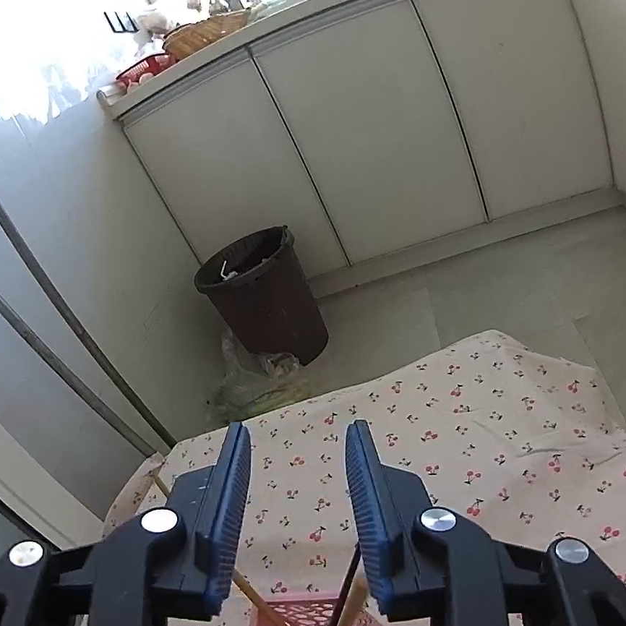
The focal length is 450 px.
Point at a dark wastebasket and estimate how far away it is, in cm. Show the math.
Position in the image: (267, 304)
Opposite edges: (223, 318), (309, 287)
Size in pixels = sqrt((309 - 223)^2 + (318 - 287)^2) = 91 px
True size: about 21.2 cm
Depth = focal length * true size / size in pixels = 450 * 21.2 / 91 = 104.8 cm
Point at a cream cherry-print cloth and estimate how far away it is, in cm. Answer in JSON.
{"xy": [507, 431], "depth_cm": 39.4}
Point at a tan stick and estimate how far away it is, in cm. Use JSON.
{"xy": [267, 611], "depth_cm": 26.0}
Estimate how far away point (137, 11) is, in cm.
125.1
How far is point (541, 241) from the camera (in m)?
1.063
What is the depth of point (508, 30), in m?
0.782
